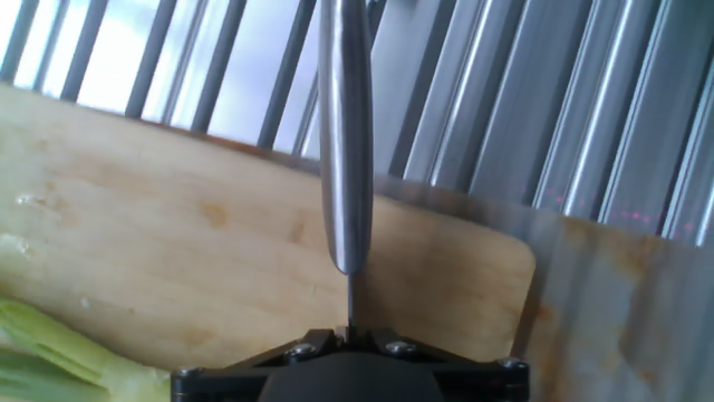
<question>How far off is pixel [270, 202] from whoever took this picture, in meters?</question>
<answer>From where the picture was taken, pixel [270, 202] is about 0.281 meters away.</answer>
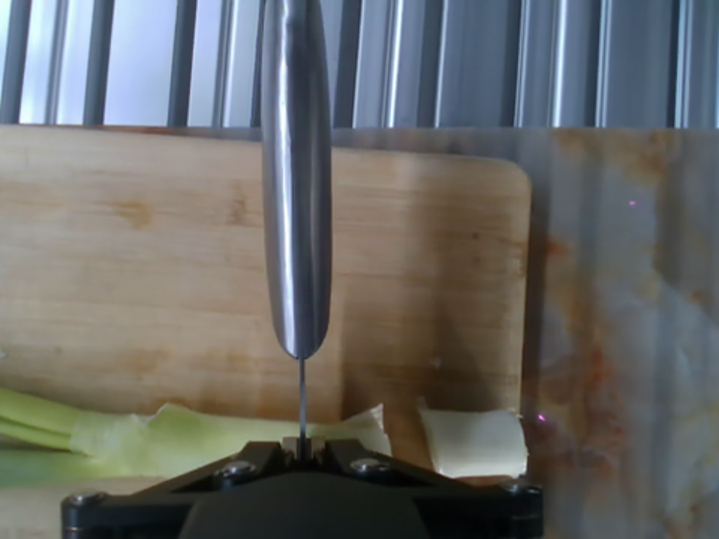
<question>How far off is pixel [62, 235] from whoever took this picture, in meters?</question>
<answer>From where the picture was taken, pixel [62, 235] is about 0.296 meters away.</answer>
